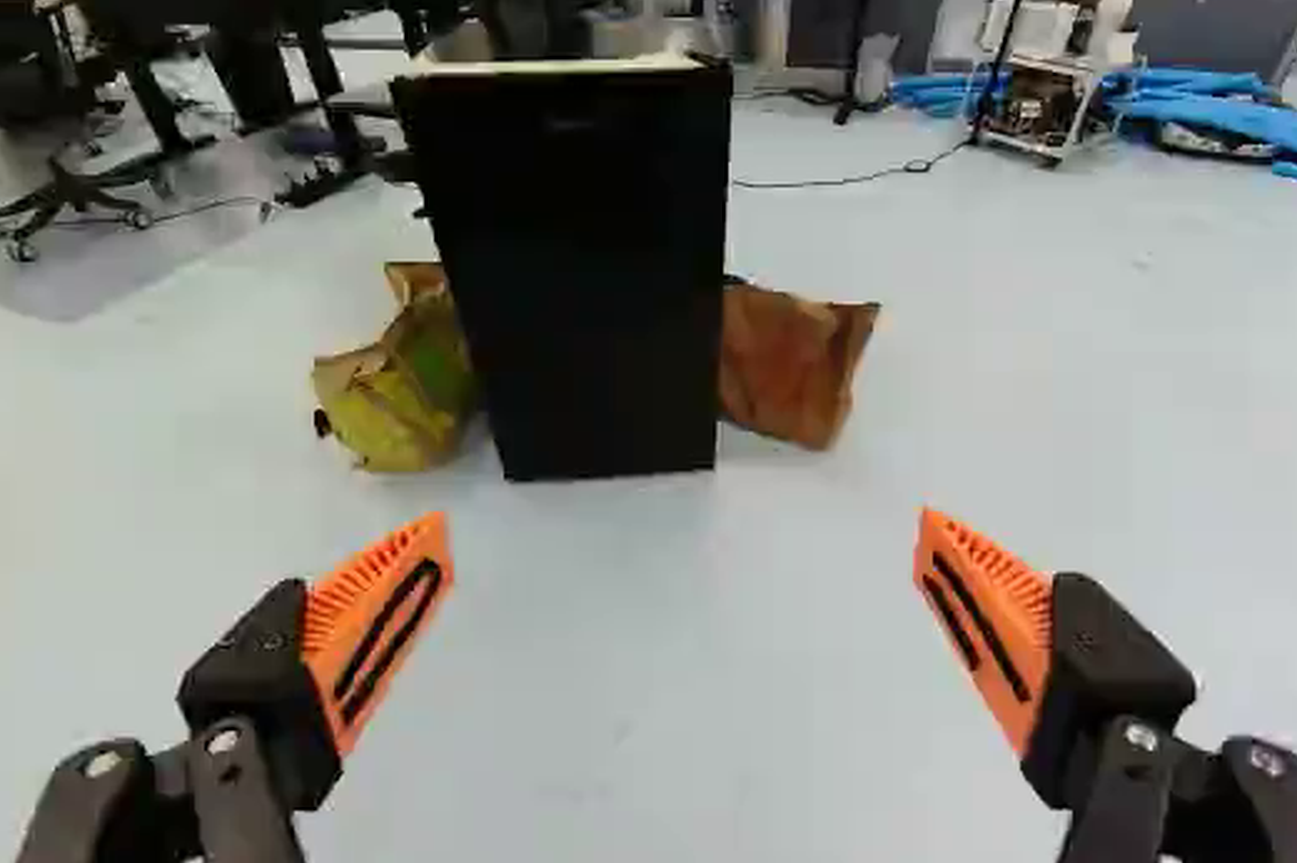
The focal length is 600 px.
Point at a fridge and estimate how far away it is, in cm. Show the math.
Location: (582, 285)
Edge pixels: (447, 278), (721, 264)
Span in the image = √((721 − 447)² + (278 − 264)²) = 274 px
Real span ≈ 44.6 cm
Distance from the camera = focal length × real span ÷ span in the image = 600 × 44.6 ÷ 274 = 97.7 cm
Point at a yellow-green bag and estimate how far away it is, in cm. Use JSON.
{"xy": [407, 385], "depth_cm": 128.6}
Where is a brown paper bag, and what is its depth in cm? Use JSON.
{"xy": [796, 365], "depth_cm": 132.1}
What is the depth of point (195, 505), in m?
1.248
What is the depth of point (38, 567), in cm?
112.7
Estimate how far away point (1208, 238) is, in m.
2.145
